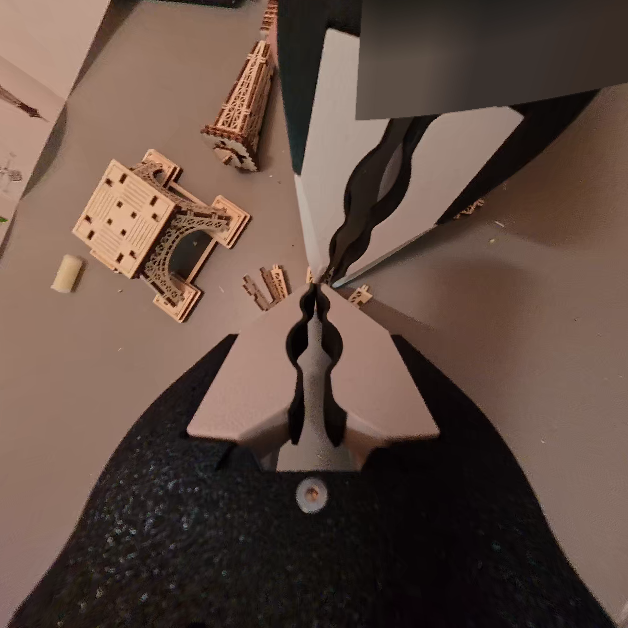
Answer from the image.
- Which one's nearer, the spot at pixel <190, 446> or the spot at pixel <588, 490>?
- The spot at pixel <190, 446>
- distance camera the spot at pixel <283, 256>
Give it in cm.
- 16.6 cm
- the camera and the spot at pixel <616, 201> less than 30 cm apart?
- Yes
